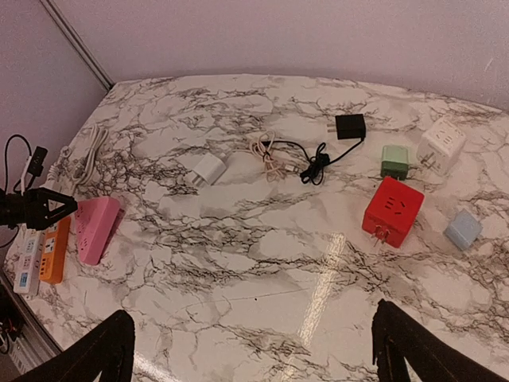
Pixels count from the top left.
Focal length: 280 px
If the end effector wanted to touch the white plug at x=441, y=145, how should it shift along each of its own axes? (in cm) Answer in JSON. Count left and down and forward as positive.

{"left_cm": -27.0, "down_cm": -0.5, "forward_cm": 24.7}

How far from the tips of my gripper is the green cube at x=394, y=155? (in cm) Answer in JSON.

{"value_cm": 36.0}

Is the pale blue cube at x=464, y=230 at a distance of less than 22 centimeters from the tips of the gripper fingers? Answer in JSON.

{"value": false}

hmm, the black adapter at x=351, y=126... left of my hand or right? Answer in JSON.

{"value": "right"}

